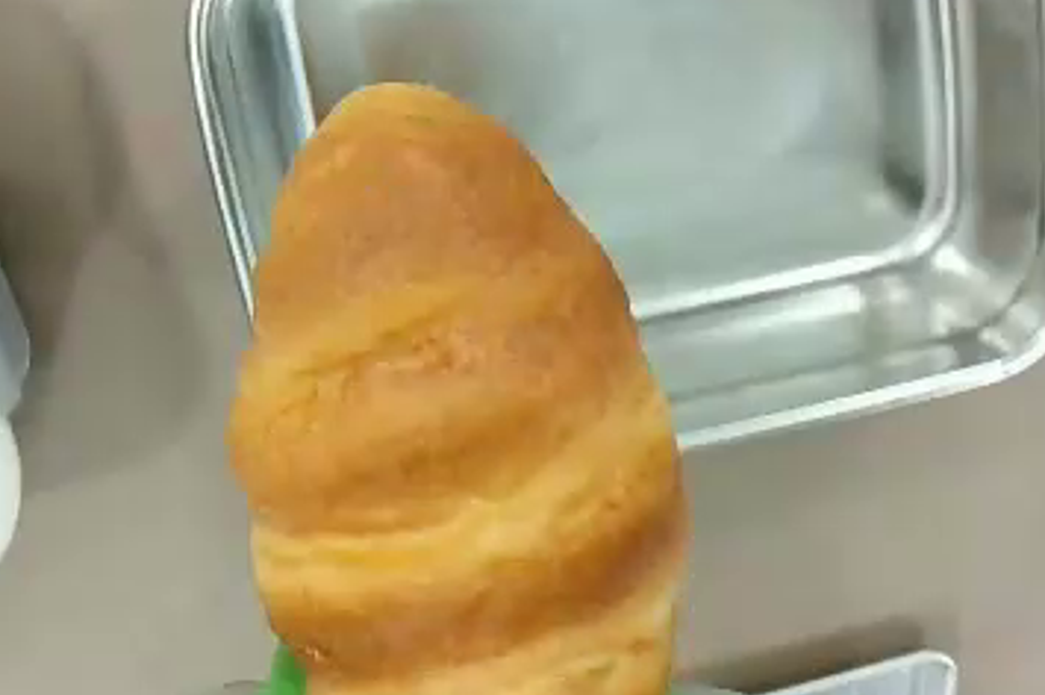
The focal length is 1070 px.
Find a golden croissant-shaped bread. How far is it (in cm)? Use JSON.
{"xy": [448, 422], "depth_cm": 9.7}
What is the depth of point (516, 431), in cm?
9.9
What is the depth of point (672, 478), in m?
0.111
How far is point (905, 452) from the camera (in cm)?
29.9
